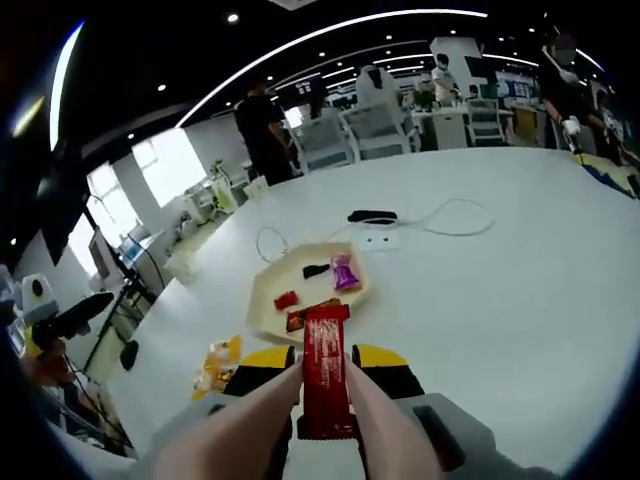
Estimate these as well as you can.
For the red bar @ (324,372) and the purple packet @ (345,272), whose distance to the camera is larger? Reply in plain English.
=> The farther one is the purple packet.
distance camera the spot at (415,203)
(in centimetres) Round it. Reply in plain English.
=> Maybe 45 cm.
How far from the camera would you say the spot at (409,272) is, in centimetres? Round it. Reply in plain English.
=> I'd estimate 31 cm.
How far back from the lens is the spot at (300,139), in centimetres? Round it. Reply in plain English.
=> Close to 170 cm.
depth from camera for the spot at (286,285)
(in centimetres) Round it. Reply in plain English.
=> Roughly 38 cm.
Determine the additional camera distance of the spot at (228,201) over the spot at (291,228). (in centimetres) Round it. Reply in plain English.
=> That's about 305 cm.
is the spot at (233,84) closer than 800 cm to the camera
True or false?
=> true
